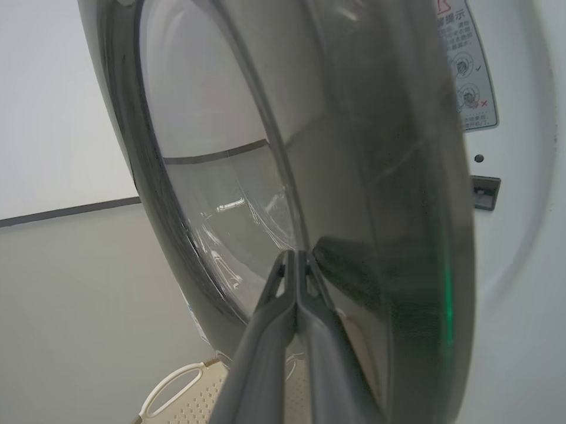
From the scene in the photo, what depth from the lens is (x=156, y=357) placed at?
2.031ft

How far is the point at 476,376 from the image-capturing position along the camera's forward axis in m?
0.196

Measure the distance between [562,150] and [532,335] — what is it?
4.25 inches

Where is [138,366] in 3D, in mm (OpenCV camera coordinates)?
(-301, 325, 605)

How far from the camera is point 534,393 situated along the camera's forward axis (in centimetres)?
17.3

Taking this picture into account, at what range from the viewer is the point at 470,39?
0.447ft

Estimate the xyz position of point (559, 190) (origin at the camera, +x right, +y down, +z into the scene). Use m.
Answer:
(0.126, -0.010, 0.126)

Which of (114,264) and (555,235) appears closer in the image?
(555,235)

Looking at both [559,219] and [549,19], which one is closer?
[549,19]

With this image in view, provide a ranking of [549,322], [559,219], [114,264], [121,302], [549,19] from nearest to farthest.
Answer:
[549,19] < [559,219] < [549,322] < [121,302] < [114,264]

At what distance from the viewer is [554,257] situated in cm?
13.8

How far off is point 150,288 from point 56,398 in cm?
32.7

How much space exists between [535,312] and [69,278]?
1.145 metres

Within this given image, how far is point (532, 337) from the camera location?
0.527 ft

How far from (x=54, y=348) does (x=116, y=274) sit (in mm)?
287

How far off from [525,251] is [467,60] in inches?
4.07

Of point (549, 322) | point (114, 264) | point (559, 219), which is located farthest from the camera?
point (114, 264)

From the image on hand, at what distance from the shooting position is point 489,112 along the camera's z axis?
144mm

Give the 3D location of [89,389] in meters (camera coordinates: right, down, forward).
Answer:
(-0.383, 0.353, 0.565)

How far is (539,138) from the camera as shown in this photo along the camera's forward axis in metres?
0.129

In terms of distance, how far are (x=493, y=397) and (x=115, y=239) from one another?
48.54 inches

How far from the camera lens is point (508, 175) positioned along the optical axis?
0.489 ft

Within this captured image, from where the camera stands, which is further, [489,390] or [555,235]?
[489,390]
